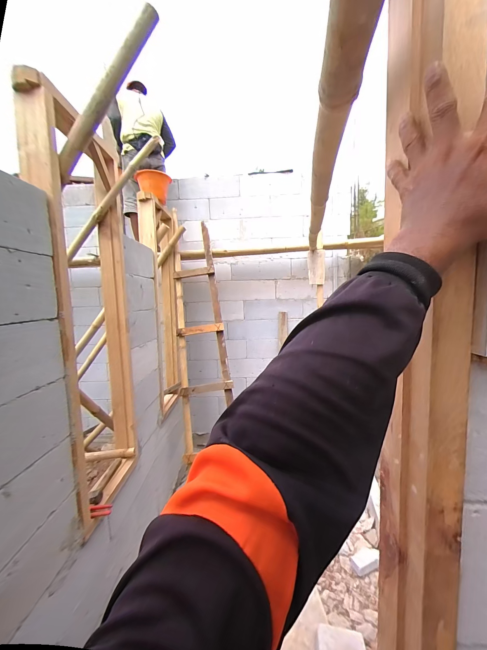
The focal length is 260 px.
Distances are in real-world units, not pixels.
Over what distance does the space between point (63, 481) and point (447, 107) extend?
46.42 inches

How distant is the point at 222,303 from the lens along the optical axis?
261.7 cm

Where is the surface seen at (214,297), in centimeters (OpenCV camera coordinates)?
(-24.2, -22.8, 215.5)

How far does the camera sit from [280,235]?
251.7 centimetres

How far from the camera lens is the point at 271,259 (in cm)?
259.5

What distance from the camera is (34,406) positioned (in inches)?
28.35

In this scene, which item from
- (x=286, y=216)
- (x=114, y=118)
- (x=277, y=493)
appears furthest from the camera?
(x=286, y=216)

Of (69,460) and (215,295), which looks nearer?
(69,460)

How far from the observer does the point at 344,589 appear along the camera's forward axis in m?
1.396

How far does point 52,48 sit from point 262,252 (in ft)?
5.252

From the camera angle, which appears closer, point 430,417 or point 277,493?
point 277,493

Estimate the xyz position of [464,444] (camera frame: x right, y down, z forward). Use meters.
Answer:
(0.250, 0.135, 0.297)

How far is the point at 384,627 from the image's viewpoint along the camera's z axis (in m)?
0.400

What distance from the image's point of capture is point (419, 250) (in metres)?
0.229

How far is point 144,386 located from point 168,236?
1205 mm

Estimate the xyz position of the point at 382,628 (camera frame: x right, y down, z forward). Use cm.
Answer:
(21.3, 46.4, 40.5)

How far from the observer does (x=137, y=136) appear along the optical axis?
6.020 feet

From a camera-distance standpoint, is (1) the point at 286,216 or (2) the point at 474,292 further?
(1) the point at 286,216

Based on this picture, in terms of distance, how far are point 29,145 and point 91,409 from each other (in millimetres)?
1114

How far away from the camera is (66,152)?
845 mm

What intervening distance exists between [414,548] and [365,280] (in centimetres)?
35.5

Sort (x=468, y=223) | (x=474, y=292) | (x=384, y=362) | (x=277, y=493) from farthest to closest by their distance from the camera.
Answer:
1. (x=474, y=292)
2. (x=468, y=223)
3. (x=384, y=362)
4. (x=277, y=493)

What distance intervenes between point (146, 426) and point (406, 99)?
5.733ft
